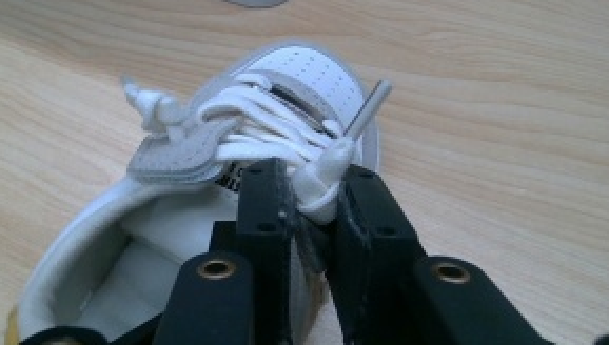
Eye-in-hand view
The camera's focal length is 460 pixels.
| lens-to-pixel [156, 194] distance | 0.10 meters. |
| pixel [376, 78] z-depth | 0.23 meters. |
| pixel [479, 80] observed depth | 0.24 meters. |
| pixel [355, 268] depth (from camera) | 0.09 meters. |
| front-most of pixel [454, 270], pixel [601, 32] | Pixel [454, 270]. |
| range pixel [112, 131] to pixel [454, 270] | 0.16 meters. |
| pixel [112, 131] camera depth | 0.19 meters. |
